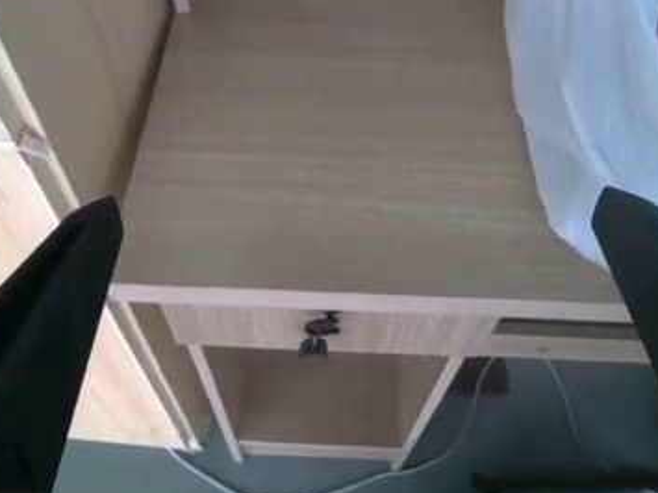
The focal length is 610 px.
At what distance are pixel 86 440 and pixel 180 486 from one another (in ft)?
0.571

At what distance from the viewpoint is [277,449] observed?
3.319 feet

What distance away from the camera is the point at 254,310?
0.498 meters

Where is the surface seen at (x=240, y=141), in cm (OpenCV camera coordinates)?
(-7.9, -9.0, 53.1)

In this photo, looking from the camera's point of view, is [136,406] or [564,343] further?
[136,406]

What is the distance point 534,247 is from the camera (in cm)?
48.7

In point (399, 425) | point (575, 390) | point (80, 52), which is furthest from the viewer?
point (575, 390)

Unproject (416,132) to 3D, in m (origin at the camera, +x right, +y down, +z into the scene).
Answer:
(0.074, -0.100, 0.550)

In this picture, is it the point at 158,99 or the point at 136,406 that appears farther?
the point at 136,406

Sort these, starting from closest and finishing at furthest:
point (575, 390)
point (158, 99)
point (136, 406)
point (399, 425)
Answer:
point (158, 99)
point (136, 406)
point (399, 425)
point (575, 390)

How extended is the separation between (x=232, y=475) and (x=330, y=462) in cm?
16.7

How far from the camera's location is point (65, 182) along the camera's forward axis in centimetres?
43.9

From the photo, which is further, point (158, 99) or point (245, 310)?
point (158, 99)

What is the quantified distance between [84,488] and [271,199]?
0.766 m

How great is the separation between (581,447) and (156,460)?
2.401 feet

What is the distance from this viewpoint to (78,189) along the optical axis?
1.504 feet

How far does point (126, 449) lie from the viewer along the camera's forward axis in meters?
1.052

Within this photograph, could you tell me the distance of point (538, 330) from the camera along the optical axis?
55.4 cm

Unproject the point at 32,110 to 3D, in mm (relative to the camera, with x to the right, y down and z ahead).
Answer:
(-188, -86, 379)

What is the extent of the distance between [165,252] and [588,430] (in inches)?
36.54

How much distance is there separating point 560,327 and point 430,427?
2.003 feet

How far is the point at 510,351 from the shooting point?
1.920 ft

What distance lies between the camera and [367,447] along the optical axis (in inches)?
38.35
